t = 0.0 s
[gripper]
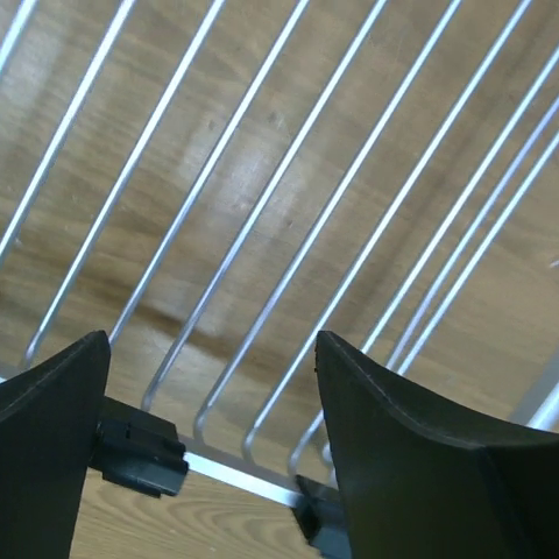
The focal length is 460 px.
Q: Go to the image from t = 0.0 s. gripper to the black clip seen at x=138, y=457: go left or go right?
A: The black clip seen at x=138, y=457? left.
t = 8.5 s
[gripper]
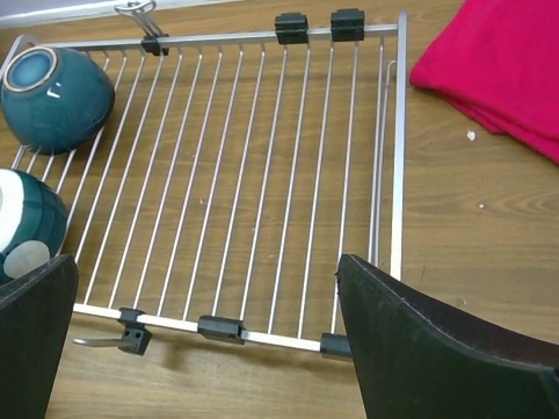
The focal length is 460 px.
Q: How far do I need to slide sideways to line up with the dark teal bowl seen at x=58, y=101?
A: Roughly 15 centimeters to the left.
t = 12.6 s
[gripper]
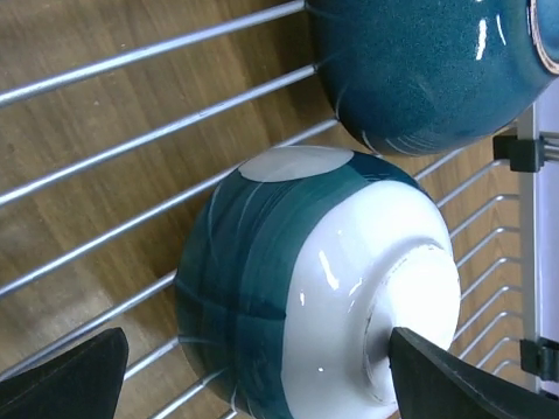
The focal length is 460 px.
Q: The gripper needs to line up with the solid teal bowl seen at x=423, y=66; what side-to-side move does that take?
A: Roughly 6 centimeters to the right for the solid teal bowl seen at x=423, y=66.
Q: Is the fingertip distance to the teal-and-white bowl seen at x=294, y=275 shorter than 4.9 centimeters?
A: yes
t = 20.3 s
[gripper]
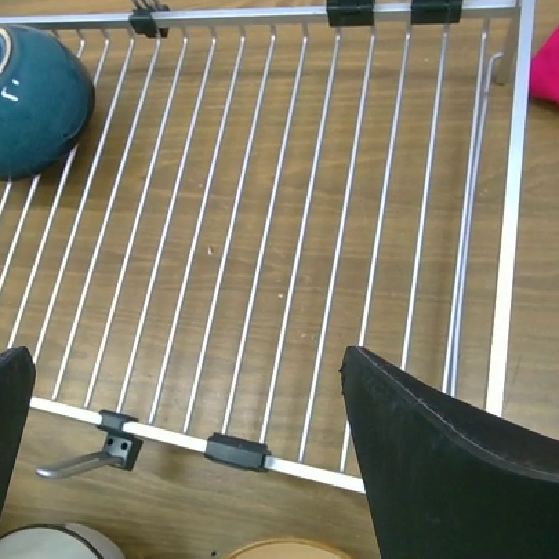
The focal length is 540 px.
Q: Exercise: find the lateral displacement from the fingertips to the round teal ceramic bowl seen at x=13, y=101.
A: Approximately 13 centimeters to the left.
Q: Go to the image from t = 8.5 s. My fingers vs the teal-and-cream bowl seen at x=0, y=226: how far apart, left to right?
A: Approximately 18 centimeters to the left.
